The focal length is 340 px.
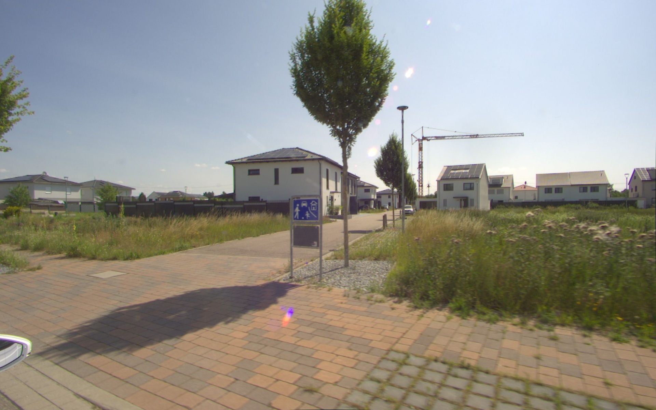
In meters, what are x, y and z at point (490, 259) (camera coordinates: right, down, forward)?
(2.47, 0.70, 5.09)

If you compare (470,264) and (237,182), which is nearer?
(470,264)

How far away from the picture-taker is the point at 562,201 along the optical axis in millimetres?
79842

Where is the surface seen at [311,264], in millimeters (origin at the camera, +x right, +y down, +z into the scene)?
(-431, 1315, 8547)

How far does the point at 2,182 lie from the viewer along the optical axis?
63.9 meters

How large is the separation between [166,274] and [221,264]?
1402mm

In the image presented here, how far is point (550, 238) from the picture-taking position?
5.26 meters

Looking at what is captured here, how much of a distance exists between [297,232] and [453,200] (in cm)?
5181

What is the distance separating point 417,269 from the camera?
548 centimetres

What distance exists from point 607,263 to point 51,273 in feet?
35.1

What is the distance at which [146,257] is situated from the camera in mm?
9748

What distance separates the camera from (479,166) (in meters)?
65.8

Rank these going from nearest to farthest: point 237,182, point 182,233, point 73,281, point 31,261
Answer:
1. point 73,281
2. point 31,261
3. point 182,233
4. point 237,182

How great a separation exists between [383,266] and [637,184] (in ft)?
332

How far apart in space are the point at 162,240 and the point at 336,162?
30797 mm

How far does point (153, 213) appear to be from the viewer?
37629 mm

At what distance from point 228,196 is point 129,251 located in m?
32.8

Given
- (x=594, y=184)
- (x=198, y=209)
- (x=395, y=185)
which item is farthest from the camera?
(x=594, y=184)

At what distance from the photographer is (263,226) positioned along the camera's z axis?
17.2 meters

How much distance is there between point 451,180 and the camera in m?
63.7

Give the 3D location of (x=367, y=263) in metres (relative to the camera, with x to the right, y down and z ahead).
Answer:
(0.99, 1.27, 8.52)

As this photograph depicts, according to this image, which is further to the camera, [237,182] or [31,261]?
[237,182]

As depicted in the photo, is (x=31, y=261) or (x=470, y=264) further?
(x=31, y=261)
